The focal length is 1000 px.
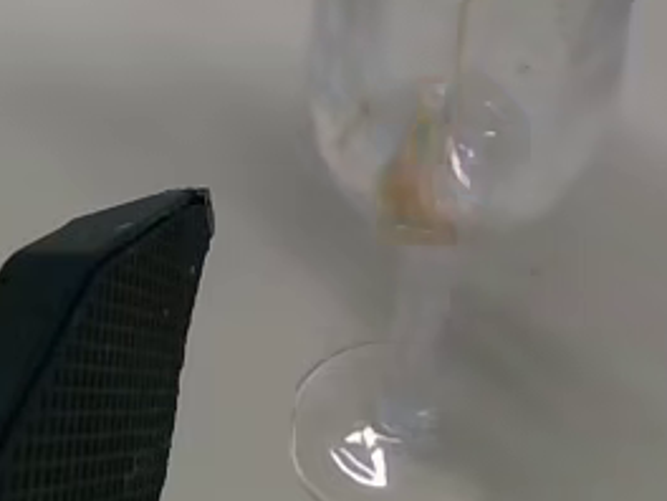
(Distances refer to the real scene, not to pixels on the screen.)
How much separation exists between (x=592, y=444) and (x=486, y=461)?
3.4cm

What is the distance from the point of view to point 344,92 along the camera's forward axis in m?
0.211

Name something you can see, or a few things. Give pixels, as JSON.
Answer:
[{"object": "wine glass", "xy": [466, 87]}]

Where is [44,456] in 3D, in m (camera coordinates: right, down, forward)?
(-0.019, 0.013, 0.069)

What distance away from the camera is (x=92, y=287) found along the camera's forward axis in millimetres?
77

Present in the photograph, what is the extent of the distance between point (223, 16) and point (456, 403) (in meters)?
0.244

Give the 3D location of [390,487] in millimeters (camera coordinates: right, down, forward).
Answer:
(17, 65, 286)

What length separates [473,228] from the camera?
22.1cm

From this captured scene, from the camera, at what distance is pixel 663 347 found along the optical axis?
33.0cm

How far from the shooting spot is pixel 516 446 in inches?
11.73

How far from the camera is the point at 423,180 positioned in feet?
0.699

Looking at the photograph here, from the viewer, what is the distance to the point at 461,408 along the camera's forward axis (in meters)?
0.307

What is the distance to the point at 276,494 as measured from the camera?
0.931ft
